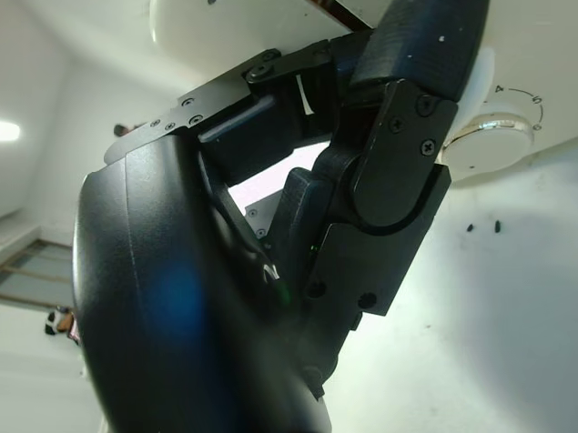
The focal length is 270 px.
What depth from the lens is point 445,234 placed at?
0.128 m

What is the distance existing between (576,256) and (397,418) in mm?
101

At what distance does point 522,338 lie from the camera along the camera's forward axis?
0.099 m

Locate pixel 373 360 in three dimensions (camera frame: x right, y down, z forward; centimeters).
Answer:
(4.5, 7.6, 14.6)

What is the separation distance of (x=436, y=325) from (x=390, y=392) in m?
0.042

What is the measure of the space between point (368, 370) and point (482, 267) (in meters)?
0.079

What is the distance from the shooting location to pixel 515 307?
0.334 feet

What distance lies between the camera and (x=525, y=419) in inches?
3.67

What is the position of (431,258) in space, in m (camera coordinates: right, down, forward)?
(0.068, 0.020, 0.131)

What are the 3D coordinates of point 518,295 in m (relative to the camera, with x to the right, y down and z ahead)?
(0.085, 0.029, 0.102)

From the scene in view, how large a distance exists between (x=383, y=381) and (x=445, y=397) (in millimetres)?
31

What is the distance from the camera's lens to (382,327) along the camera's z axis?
0.145 meters

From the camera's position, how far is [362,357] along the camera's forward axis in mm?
152

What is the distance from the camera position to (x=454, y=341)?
0.116 m

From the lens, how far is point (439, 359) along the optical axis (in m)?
0.119

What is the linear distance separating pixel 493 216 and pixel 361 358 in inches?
3.84

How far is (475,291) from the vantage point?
0.372ft

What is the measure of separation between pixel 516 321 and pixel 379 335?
0.063 m

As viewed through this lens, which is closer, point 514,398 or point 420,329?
point 514,398
